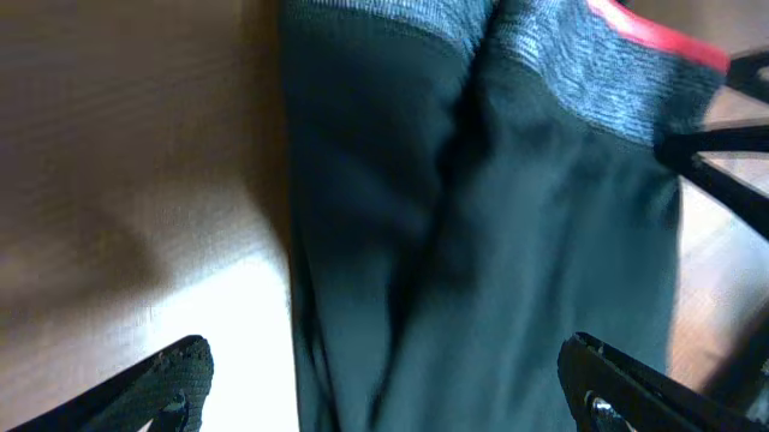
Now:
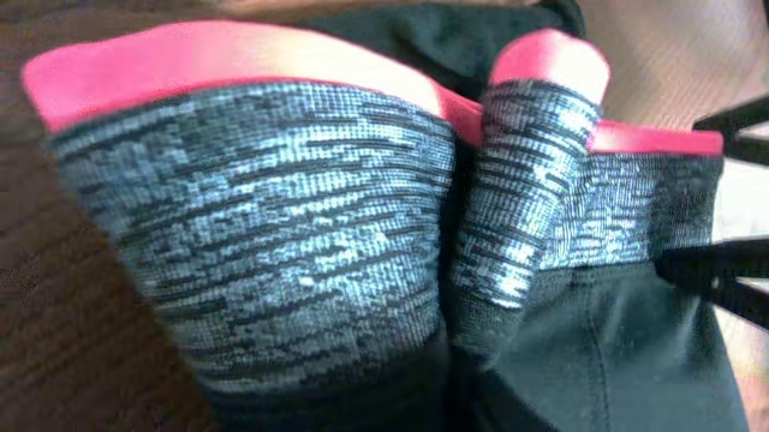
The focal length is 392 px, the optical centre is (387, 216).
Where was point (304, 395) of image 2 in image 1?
on the gripper
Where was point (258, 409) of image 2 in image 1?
on the gripper
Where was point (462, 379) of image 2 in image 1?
on the gripper
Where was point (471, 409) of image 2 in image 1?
on the gripper
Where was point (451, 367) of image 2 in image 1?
on the gripper
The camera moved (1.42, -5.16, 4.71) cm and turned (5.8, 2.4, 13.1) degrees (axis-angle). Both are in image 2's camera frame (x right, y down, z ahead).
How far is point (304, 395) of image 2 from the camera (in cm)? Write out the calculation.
Match in image 1: it moves with the camera, so can't triangulate
Depth by eye ≈ 6.4 cm
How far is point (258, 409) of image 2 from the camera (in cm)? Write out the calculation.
Match in image 1: it moves with the camera, so can't triangulate
Depth by eye ≈ 6.0 cm
